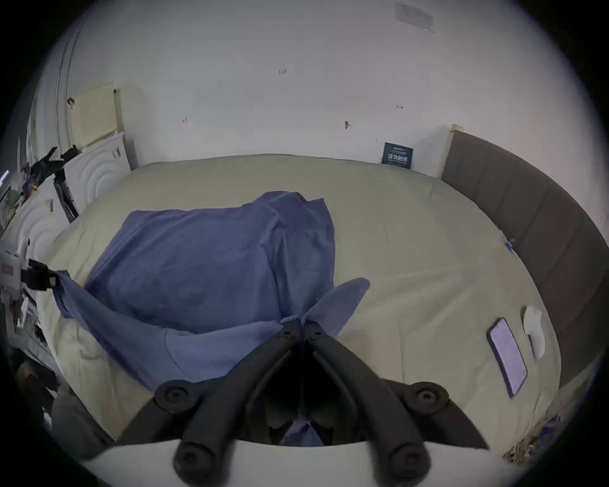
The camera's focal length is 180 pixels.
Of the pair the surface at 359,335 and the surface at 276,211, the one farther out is the surface at 276,211.
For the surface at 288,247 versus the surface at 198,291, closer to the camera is the surface at 198,291.
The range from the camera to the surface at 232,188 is fifty-three centimetres.
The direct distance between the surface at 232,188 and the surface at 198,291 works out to thirty-nine centimetres.
